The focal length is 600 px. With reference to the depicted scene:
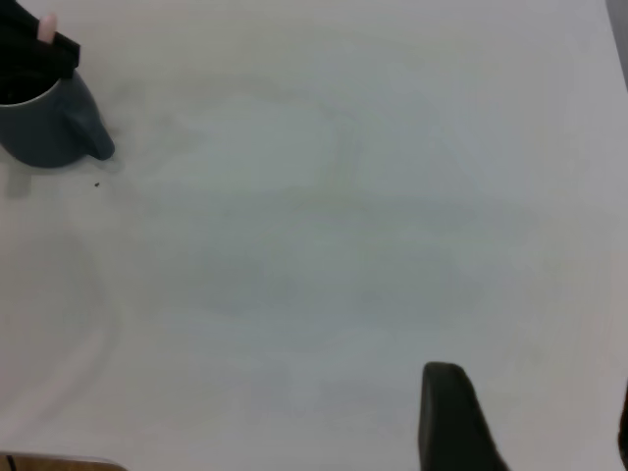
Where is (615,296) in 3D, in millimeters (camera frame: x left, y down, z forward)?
(-258, 47, 507)

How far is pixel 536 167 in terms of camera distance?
0.571 meters

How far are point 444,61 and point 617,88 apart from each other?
179mm

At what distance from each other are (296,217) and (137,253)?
0.143 m

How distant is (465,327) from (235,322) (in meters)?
0.189

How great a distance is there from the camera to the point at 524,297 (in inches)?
19.91

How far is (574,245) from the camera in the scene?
20.89 inches

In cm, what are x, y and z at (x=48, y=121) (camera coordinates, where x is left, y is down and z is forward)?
(22.4, -10.3, 51.9)

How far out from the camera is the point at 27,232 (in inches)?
20.95

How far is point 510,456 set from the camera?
44.3cm

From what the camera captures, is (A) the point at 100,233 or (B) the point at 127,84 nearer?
(A) the point at 100,233

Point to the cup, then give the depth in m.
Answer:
[44,122], 0.518 m

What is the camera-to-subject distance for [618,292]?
50.9 centimetres

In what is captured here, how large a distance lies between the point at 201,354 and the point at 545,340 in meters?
0.277

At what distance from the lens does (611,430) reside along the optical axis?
45.4 centimetres

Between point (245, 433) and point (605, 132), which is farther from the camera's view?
point (605, 132)

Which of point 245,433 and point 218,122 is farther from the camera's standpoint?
point 218,122

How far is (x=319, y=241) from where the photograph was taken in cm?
53.0
